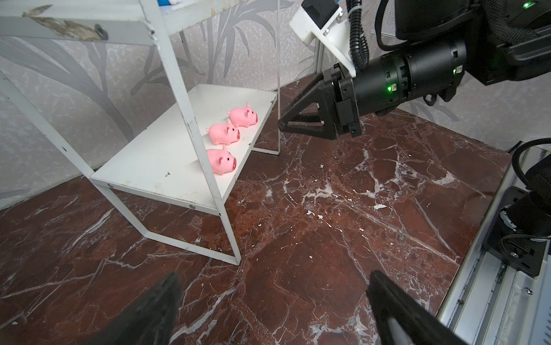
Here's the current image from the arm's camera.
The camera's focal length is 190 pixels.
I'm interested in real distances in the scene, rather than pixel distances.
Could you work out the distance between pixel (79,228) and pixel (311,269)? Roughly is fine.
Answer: 0.48 meters
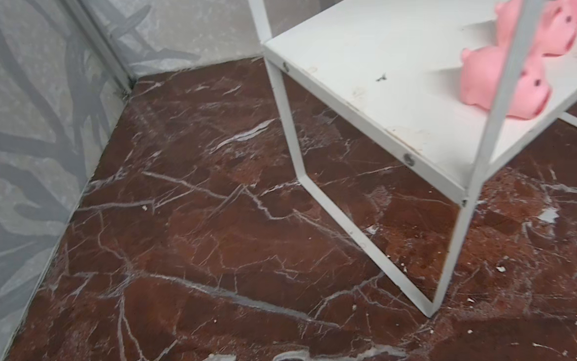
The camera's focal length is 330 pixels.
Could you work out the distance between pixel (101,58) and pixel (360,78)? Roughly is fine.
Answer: 0.56 meters
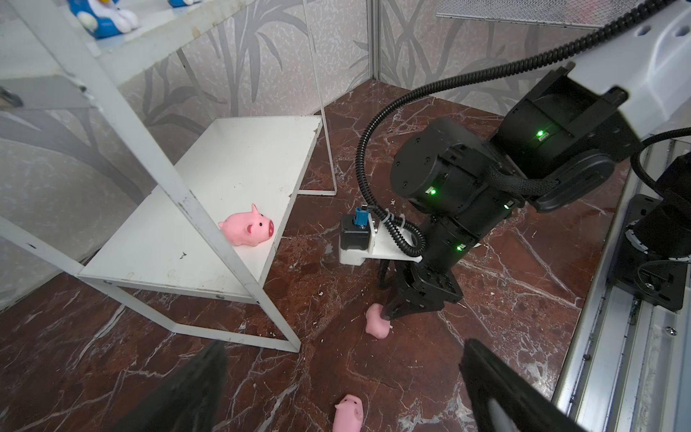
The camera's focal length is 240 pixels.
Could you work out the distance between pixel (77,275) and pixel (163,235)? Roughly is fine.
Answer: 0.09 meters
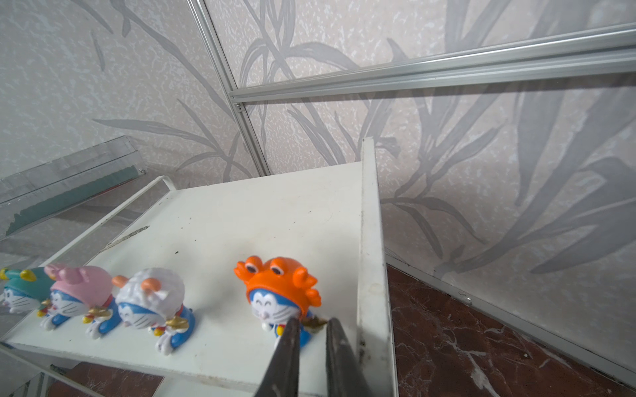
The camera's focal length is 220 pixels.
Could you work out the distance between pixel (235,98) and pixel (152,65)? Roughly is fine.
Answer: 0.21 meters
